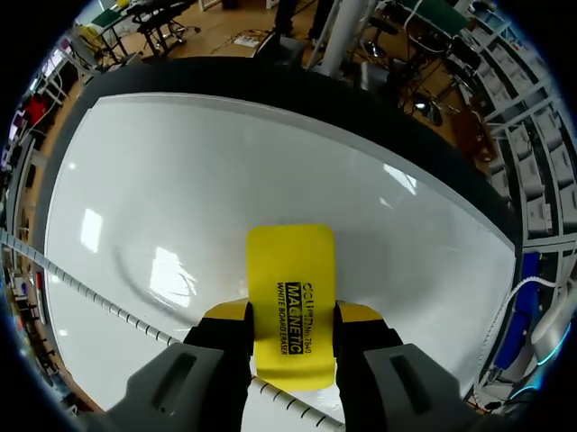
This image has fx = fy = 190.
farther from camera (the point at <219, 148> vs the point at <368, 94>)	The point at <368, 94>.
distance from camera to the point at <247, 257>	10 centimeters.
the point at <430, 337>/the point at <453, 207> farther from lens	The point at <453, 207>.
the point at <271, 113> distance from viewpoint	15 centimeters.
distance the point at <453, 207> to the point at <430, 337>	15 centimeters.
